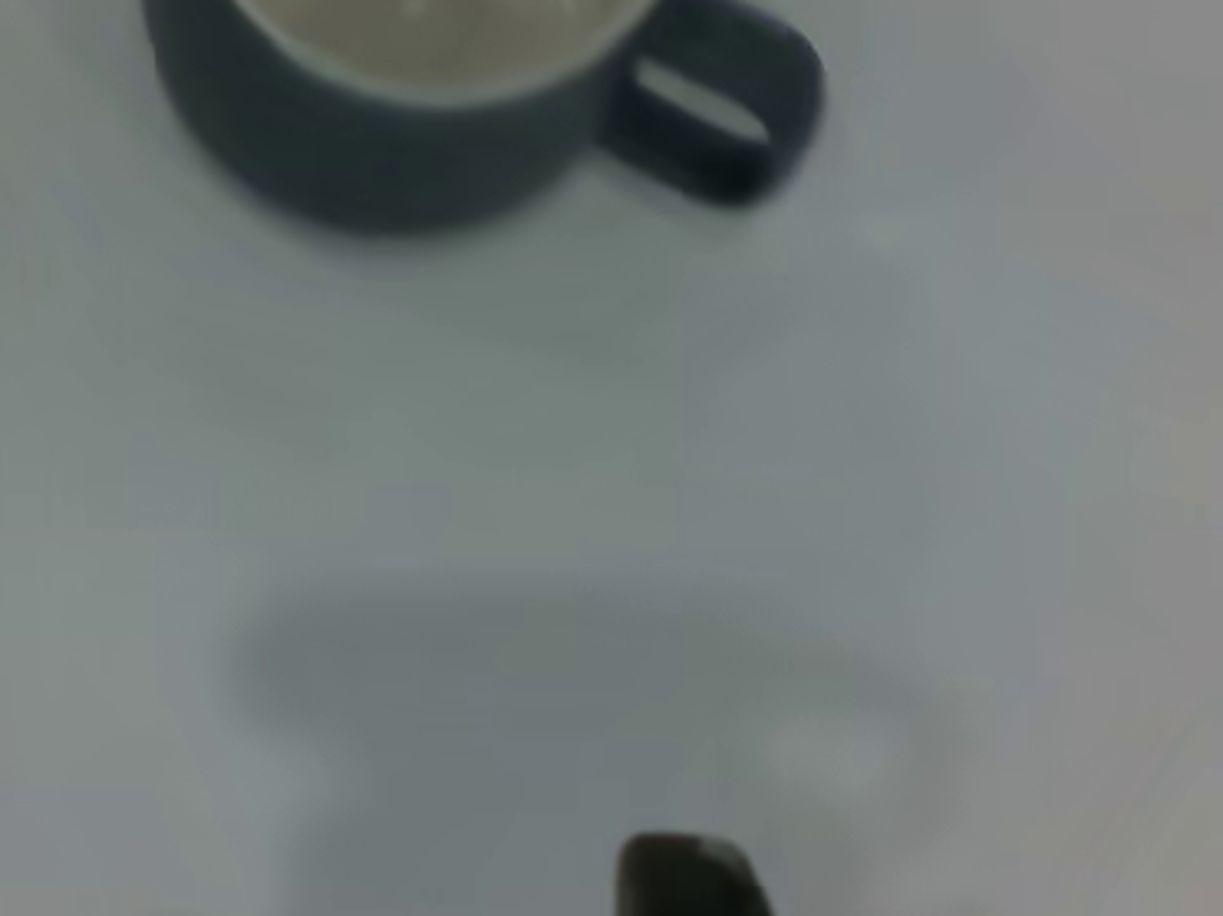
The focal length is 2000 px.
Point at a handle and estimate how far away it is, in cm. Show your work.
Pixel: (713, 41)
Edge pixels: (682, 188), (761, 11)
Apparent size = sqrt((761 - 682)**2 + (188 - 11)**2) = 194 px
Real size ~ 3.9 cm
Distance = focal length * real size / apparent size = 2000 * 3.9 / 194 = 40.2 cm
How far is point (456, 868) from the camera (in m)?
0.378
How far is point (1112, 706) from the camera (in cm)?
39.4
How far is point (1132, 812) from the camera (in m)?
0.392
